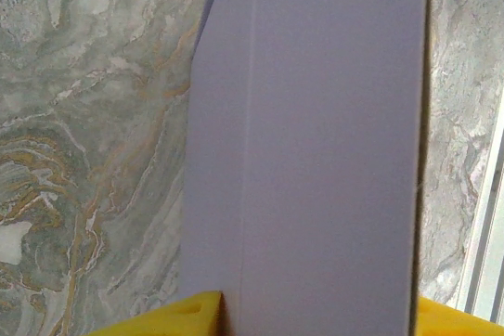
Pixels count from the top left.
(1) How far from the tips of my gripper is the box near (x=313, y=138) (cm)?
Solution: About 5.2 cm
